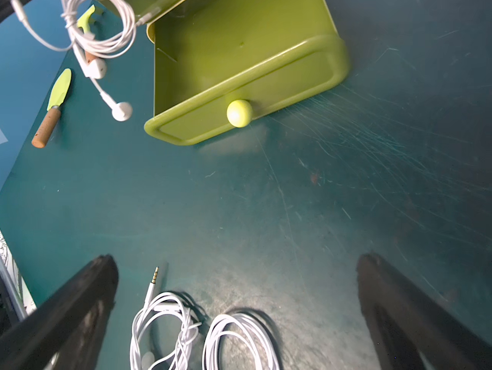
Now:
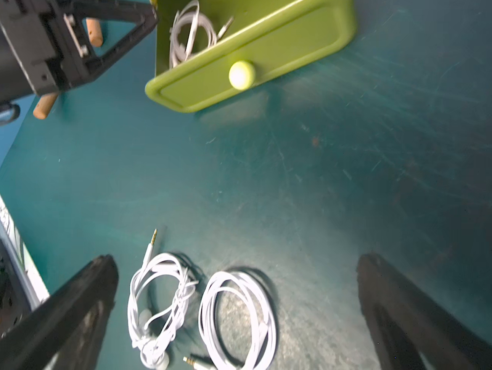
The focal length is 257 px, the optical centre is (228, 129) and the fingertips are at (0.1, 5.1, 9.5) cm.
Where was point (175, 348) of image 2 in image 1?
out of view
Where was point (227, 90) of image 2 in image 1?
[225, 124]
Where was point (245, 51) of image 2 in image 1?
[242, 91]
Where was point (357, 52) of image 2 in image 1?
[352, 89]
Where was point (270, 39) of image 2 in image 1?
[266, 80]
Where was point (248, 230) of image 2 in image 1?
[250, 268]
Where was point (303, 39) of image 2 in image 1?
[298, 79]
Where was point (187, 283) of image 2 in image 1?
[190, 325]
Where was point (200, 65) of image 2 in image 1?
[197, 105]
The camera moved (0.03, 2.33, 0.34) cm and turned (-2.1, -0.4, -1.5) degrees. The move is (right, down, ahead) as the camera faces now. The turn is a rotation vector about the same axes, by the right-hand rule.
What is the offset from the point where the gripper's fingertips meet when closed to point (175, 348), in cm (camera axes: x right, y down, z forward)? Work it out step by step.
Same point in image 1: out of view, so can't triangulate
Depth by eye ≈ 22.6 cm
Right of the camera ≈ -4.7 cm
Down from the camera ≈ 18.0 cm
From the fingertips = (right, down, depth) - fingertips = (-4.7, 18.0, 22.6) - (0.1, 5.1, 9.5) = (-4.8, 12.9, 13.1) cm
Between the fingers? no
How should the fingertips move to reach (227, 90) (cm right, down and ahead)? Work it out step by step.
Same point in image 1: (225, 124)
Lens distortion: small, but non-square pixels can throw off triangulation
Depth by eye ≈ 26.1 cm
Right of the camera ≈ -0.1 cm
Down from the camera ≈ -3.7 cm
From the fingertips = (right, down, depth) - fingertips = (-0.1, -3.7, 26.1) - (0.1, 5.1, 9.5) = (-0.2, -8.8, 16.6) cm
Between the fingers? no
